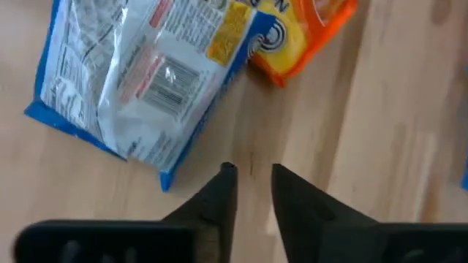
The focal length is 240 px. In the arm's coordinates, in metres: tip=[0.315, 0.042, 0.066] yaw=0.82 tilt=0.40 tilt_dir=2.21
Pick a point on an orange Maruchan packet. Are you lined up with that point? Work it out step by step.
Orange Maruchan packet: pixel (311, 19)
Spot straight below the gripper: (241, 162)
Gap right in the image ~ 0.045 m
Gap up in the image ~ 0.100 m
Image right, in the arm's axes = (cos(yaw), sin(yaw)) = (cos(0.82), sin(0.82)) = (0.682, 0.731)
Image up, in the arm's axes = (-sin(yaw), cos(yaw)) = (-0.731, 0.682)
Move = gap right * image right + gap up * image up = 0.045 * (0.682, 0.731) + 0.100 * (-0.731, 0.682) = (-0.042, 0.101) m
Goal = tip + move = (0.315, 0.042) + (-0.042, 0.101) = (0.273, 0.143) m
Distance to move = sqrt((-0.042)**2 + 0.101**2) = 0.109 m
Lined up (within 0.02 m)? 0.109 >= 0.02, so no
